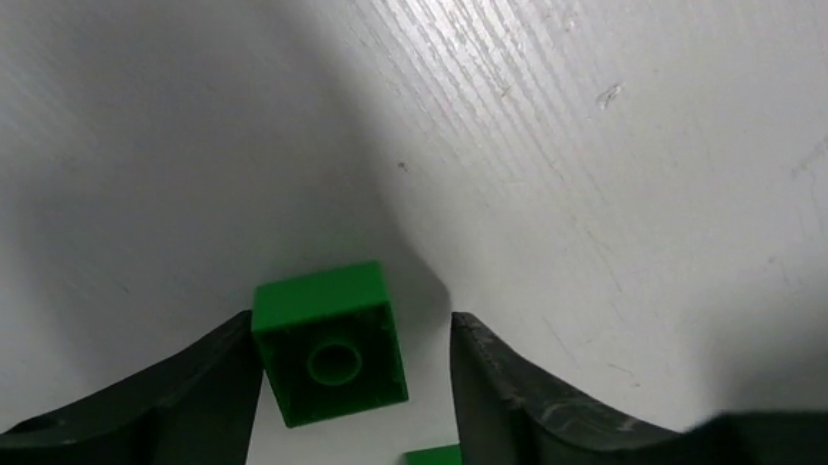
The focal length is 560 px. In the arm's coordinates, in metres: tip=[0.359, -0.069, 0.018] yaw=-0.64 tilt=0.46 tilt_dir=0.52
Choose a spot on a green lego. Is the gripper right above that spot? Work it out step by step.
Green lego: pixel (328, 345)
Where the gripper would land: (354, 323)
Error right in the picture ≈ -0.007 m
Error up in the picture ≈ 0.003 m
Picture right, in the arm's axes = (cos(yaw), sin(yaw)) = (cos(-0.64), sin(-0.64)) = (0.802, -0.597)
Picture up, in the arm's axes = (-sin(yaw), cos(yaw)) = (0.597, 0.802)
Move = error right · picture right + error up · picture up = -0.007 · (0.802, -0.597) + 0.003 · (0.597, 0.802) = (-0.004, 0.007) m
Goal = tip + move = (0.359, -0.069) + (-0.004, 0.007) = (0.355, -0.062) m
Distance to move = √((-0.004)² + 0.007²) = 0.008 m
Lined up (within 0.02 m)? 0.008 < 0.02, so yes
